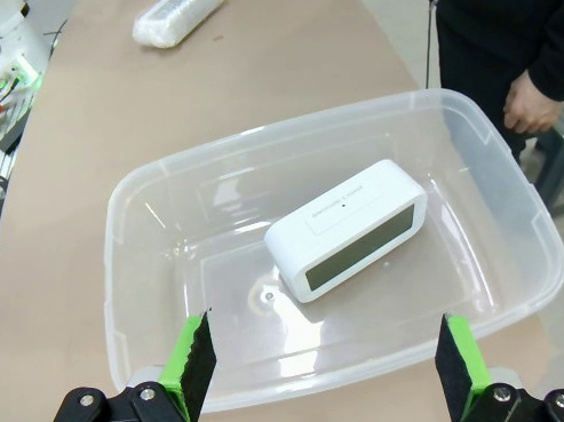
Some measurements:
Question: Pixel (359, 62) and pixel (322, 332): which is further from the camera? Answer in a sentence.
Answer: Pixel (359, 62) is deeper.

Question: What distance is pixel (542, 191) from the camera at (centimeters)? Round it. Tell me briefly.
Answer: 113 centimeters.

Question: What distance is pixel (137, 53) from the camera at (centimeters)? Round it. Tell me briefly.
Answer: 64 centimeters from the camera.

